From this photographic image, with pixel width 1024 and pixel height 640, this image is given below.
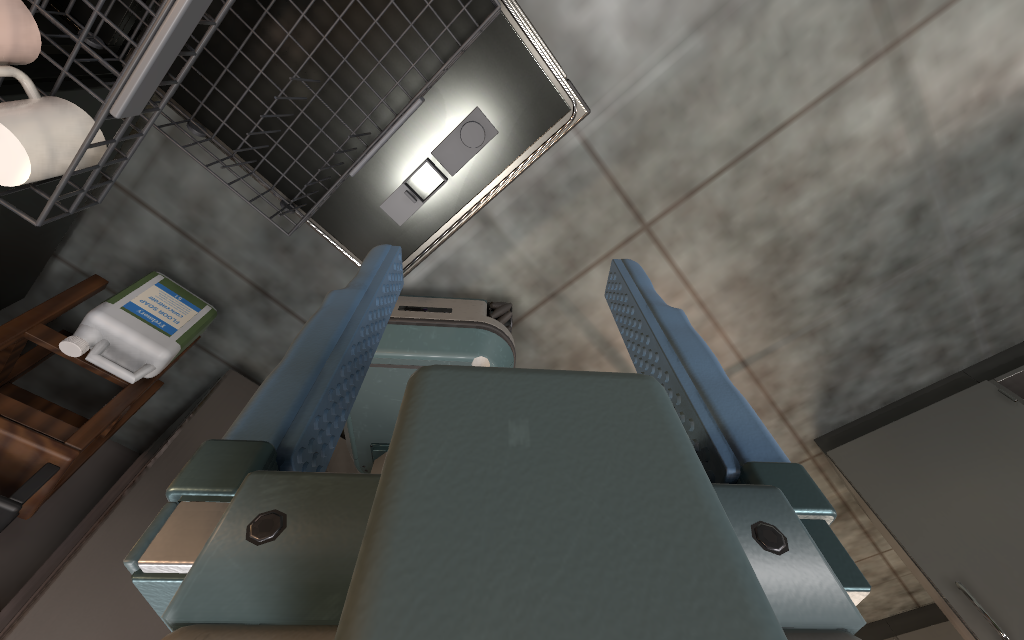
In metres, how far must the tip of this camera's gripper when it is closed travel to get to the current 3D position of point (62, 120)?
0.59

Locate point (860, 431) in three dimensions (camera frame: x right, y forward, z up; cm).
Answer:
(123.9, 150.2, -39.6)

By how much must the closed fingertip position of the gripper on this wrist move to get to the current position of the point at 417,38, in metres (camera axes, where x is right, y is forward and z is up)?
(-0.159, 0.554, 0.461)

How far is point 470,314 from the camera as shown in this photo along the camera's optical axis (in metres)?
1.10

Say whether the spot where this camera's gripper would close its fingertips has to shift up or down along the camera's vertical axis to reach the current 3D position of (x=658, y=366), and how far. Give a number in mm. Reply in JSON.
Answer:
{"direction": "down", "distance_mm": 32}

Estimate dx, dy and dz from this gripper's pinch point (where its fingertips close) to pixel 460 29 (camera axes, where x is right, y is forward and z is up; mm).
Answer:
(-85, 548, 473)

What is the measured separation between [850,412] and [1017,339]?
20.25 inches

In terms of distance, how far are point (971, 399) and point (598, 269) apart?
123.4 centimetres

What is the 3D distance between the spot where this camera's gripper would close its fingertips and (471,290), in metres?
1.06

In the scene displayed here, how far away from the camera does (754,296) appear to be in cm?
124.9

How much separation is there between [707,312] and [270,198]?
4.098ft

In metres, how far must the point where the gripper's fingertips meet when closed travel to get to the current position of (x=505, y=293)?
1.06

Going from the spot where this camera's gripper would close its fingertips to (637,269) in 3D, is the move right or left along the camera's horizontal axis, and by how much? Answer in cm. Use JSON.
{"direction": "right", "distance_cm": 4.9}

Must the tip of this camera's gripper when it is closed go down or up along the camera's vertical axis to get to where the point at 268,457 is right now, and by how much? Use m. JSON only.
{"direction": "down", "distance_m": 0.043}

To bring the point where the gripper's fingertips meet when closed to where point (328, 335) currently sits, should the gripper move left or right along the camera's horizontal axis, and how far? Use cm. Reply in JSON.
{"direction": "left", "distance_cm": 4.4}

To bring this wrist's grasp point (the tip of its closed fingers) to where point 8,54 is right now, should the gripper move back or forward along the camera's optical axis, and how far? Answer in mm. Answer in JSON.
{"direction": "forward", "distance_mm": 255}

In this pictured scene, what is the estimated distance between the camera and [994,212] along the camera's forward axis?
112.6 centimetres

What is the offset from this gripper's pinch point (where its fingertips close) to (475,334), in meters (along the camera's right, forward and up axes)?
(-0.089, 0.882, -0.055)

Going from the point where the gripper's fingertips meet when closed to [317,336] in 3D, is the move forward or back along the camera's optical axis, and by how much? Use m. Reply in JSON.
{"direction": "back", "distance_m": 0.061}

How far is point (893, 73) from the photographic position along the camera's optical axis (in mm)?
946
